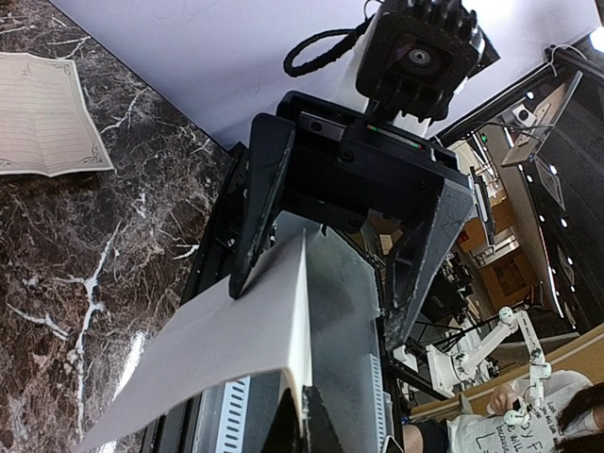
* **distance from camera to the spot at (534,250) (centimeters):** 458.8
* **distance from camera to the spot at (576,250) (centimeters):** 380.0
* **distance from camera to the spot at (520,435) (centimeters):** 63.0
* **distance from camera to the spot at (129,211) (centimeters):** 39.4
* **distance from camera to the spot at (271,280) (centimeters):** 13.5
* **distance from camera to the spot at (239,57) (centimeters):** 58.6
